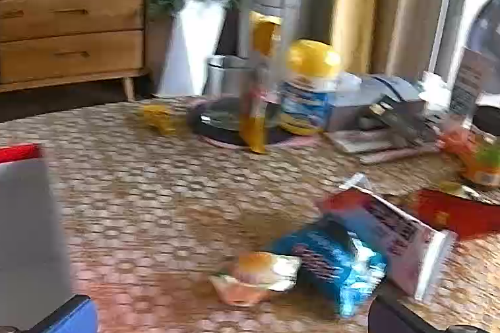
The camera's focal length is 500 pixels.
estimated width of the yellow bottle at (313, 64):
0.06 m.
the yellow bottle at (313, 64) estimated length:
0.11 m.
